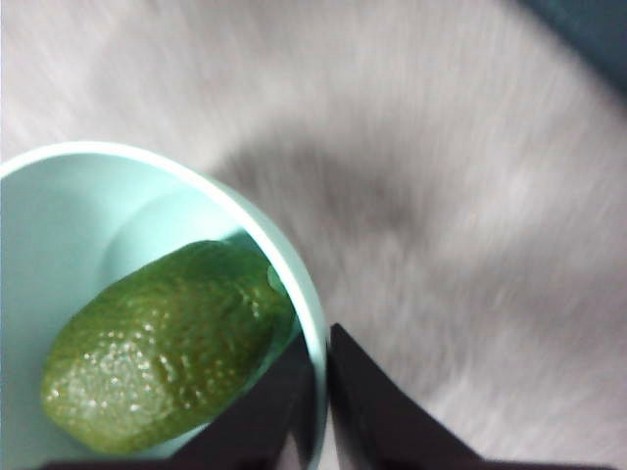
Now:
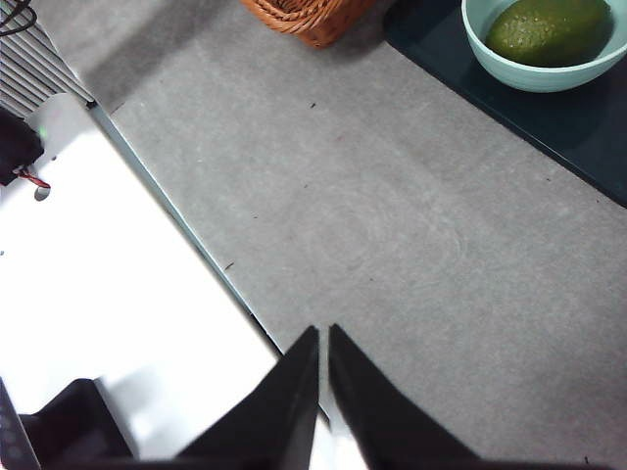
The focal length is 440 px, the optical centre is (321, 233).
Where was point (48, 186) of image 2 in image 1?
out of view
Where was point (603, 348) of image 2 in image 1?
out of view
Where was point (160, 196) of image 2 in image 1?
out of view
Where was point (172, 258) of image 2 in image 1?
out of view
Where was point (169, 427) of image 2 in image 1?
out of view
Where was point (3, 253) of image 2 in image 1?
out of view
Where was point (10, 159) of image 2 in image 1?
out of view
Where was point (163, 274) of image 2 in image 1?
out of view
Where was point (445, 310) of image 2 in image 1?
out of view
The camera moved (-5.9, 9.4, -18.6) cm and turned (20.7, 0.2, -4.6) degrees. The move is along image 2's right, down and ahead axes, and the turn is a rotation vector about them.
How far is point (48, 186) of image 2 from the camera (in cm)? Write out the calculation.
In image 1: out of view, so can't triangulate
Depth ≈ 44.0 cm
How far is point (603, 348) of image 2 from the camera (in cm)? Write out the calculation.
In image 1: out of view, so can't triangulate
Depth ≈ 27.5 cm
